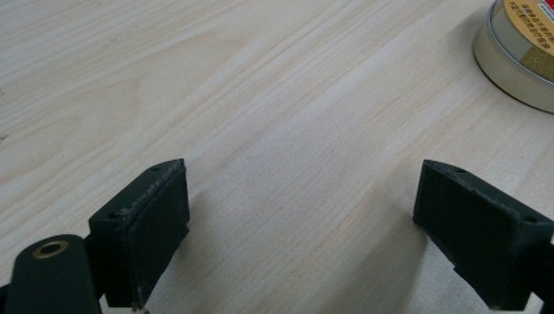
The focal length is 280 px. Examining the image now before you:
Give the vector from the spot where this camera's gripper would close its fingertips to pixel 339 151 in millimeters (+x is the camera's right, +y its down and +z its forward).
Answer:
(16, -10, 3)

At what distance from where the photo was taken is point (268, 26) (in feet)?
0.498

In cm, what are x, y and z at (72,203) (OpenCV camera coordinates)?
(-7.7, 1.7, 10.6)

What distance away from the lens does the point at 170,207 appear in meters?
0.077

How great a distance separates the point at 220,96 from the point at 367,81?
0.069 metres

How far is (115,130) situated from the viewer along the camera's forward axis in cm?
12.1

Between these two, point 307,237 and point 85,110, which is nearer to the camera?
point 307,237

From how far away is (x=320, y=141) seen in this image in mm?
118

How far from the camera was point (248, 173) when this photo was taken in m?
0.111

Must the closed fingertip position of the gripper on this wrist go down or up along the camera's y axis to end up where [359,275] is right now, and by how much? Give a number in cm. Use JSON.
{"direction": "down", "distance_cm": 3.2}

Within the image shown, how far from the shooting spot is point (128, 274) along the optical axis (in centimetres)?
6.1

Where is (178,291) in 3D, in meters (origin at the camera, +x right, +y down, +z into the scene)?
(-0.032, 0.044, 0.092)

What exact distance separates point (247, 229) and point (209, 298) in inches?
0.99

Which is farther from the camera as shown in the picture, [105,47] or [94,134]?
[105,47]

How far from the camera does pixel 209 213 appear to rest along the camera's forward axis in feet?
0.342

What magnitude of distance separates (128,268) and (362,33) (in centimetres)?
14.8

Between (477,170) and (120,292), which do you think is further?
(477,170)

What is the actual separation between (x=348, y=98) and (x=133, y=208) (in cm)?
9.9

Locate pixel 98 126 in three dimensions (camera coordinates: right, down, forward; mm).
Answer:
(-77, -13, 122)

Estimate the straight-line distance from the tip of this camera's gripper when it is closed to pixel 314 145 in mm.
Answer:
14

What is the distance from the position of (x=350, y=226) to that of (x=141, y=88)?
0.362 ft

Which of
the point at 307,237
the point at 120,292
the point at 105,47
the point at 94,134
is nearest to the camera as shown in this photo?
the point at 120,292

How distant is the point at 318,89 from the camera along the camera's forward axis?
0.430 feet

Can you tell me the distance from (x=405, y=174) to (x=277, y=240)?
56 millimetres

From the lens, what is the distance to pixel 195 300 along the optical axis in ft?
0.298

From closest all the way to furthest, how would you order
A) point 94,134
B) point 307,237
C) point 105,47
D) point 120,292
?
1. point 120,292
2. point 307,237
3. point 94,134
4. point 105,47

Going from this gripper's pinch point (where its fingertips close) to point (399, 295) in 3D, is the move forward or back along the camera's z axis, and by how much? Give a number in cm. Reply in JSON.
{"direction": "back", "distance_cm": 2.2}
